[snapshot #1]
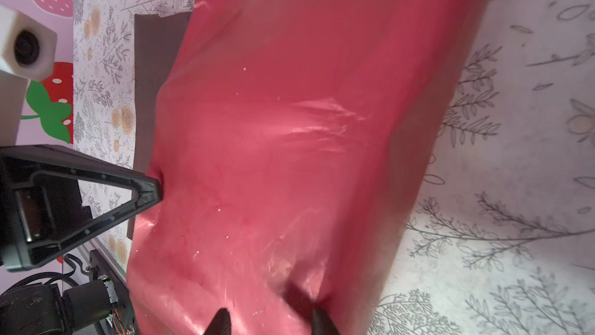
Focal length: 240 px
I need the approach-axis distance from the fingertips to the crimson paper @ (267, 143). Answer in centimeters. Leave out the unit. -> 3.9
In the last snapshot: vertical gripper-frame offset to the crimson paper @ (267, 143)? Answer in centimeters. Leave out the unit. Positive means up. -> +5.6
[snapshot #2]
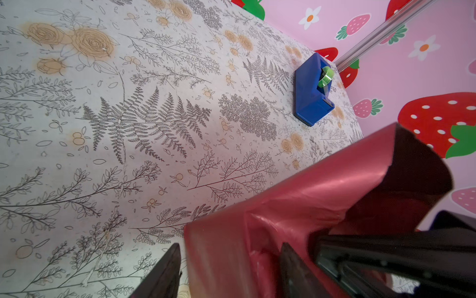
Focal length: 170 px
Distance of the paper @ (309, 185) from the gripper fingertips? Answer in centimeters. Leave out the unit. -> 5.7
